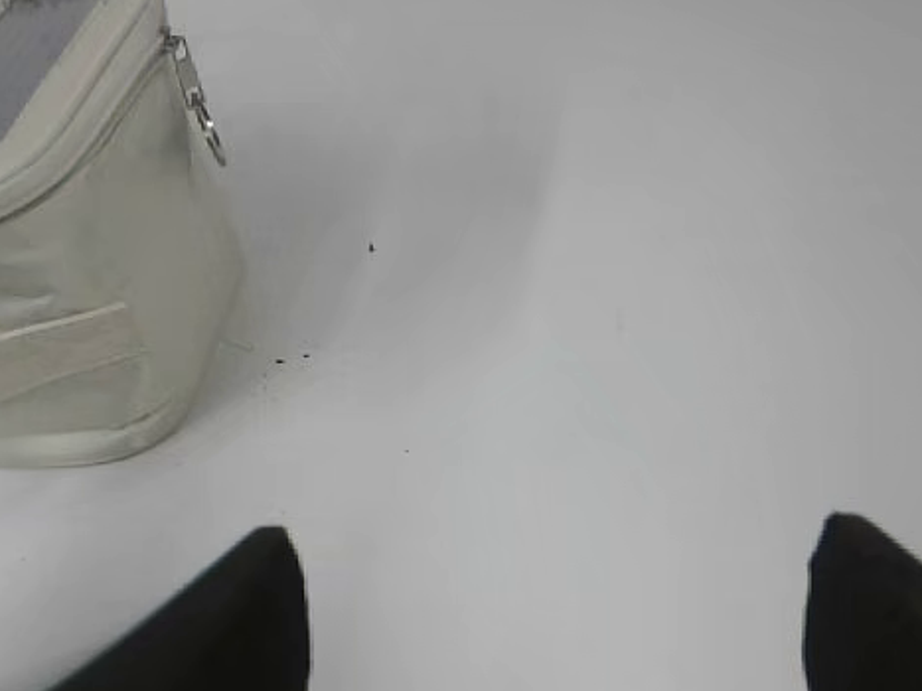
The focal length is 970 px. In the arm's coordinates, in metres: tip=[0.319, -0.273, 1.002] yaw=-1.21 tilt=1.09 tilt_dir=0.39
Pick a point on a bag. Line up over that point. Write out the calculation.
Bag: pixel (52, 235)
Spot straight below the gripper: below the picture
Offset right in the picture ≈ -0.157 m
Offset up in the picture ≈ 0.171 m
Picture right, in the arm's axes = (cos(yaw), sin(yaw)) = (cos(-1.21), sin(-1.21)) = (0.353, -0.936)
Picture up, in the arm's axes = (-sin(yaw), cos(yaw)) = (0.936, 0.353)
Move = offset right × picture right + offset up × picture up = -0.157 × (0.353, -0.936) + 0.171 × (0.936, 0.353) = (0.105, 0.207) m
Target = tip + move = (0.319, -0.273) + (0.105, 0.207) = (0.424, -0.066) m
Length of the move = √(0.105² + 0.207²) = 0.232 m
Lined up to begin with (within 0.02 m)? 0.232 ≥ 0.02, so no
